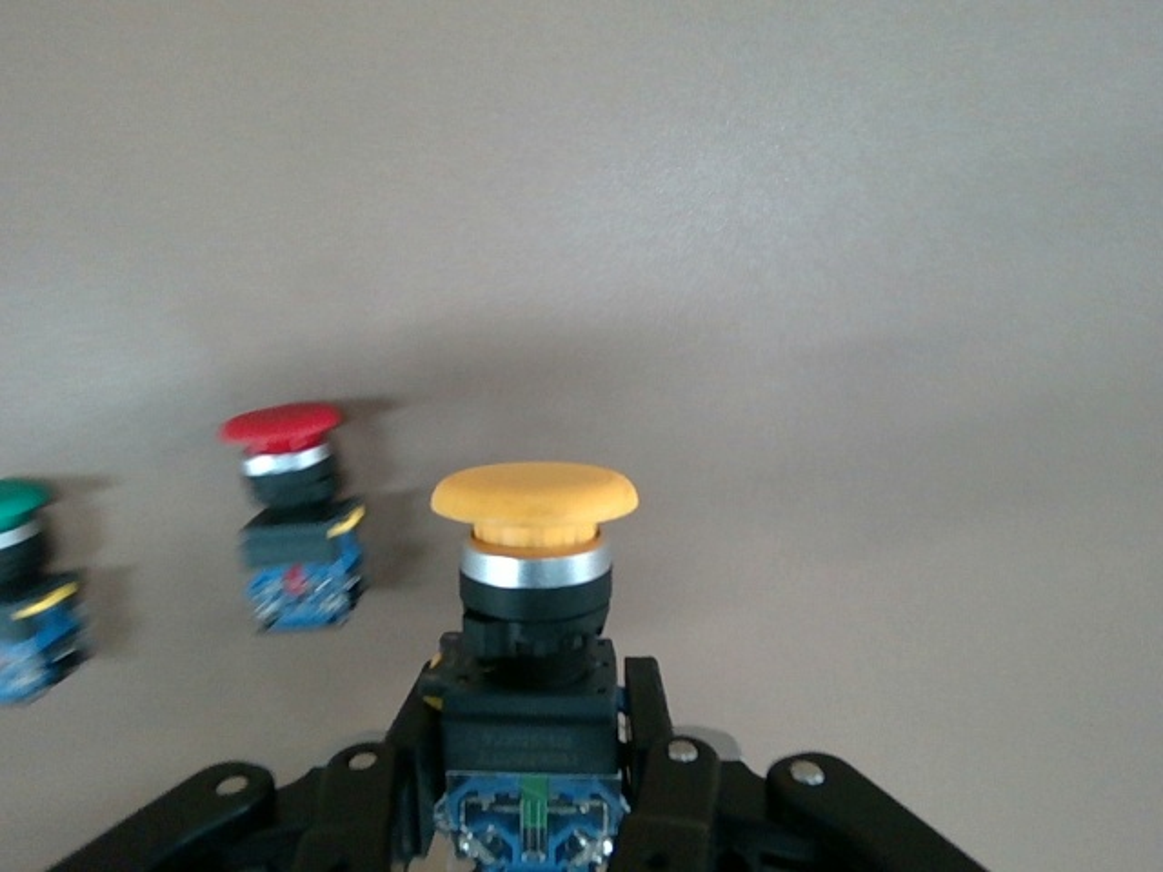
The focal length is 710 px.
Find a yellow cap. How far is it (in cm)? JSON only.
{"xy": [547, 507], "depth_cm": 12.8}
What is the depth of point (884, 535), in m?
0.273
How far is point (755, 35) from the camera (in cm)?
23.6
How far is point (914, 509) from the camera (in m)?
0.271
